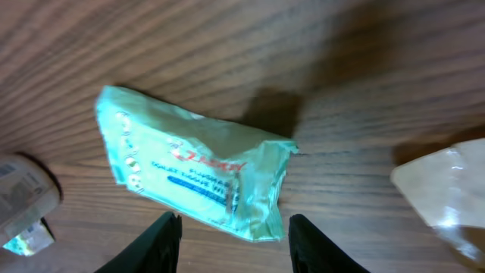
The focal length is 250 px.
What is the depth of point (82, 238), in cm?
27.9
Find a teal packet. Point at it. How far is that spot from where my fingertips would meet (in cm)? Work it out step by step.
Where the fingertips would meet: at (239, 225), depth ≈ 9.5 cm
Teal packet: at (202, 163), depth ≈ 12.4 cm
Forward = object depth - fingertip depth = 12.4 - 9.5 = 2.9 cm
Right of the fingertips ≈ -1.9 cm
Down from the fingertips ≈ -2.1 cm
Straight-line distance = √(forward² + right² + down²) = √(2.9² + (-1.9)² + (-2.1)²) = 4.1 cm
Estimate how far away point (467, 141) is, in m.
0.109
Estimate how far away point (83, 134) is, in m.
0.192
